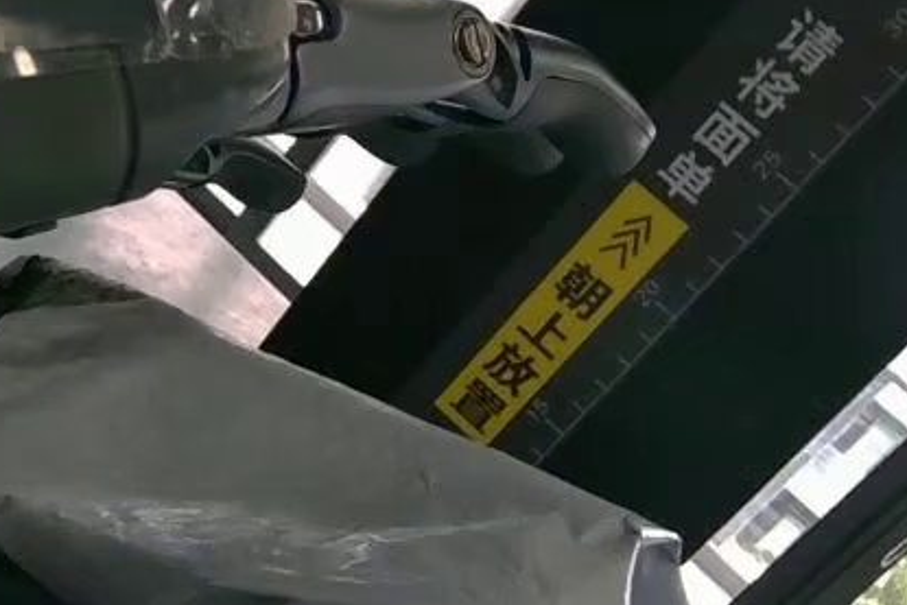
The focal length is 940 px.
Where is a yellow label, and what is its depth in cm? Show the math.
Location: (634, 234)
Edges: (533, 291), (586, 340)
Size in pixels = √((586 - 533)² + (340 - 291)²) = 72 px
True size ≈ 1.9 cm
Depth = focal length × true size / size in pixels = 940 × 1.9 / 72 = 24.8 cm
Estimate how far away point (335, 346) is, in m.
0.27
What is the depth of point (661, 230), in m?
0.24
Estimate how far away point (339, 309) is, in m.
0.27
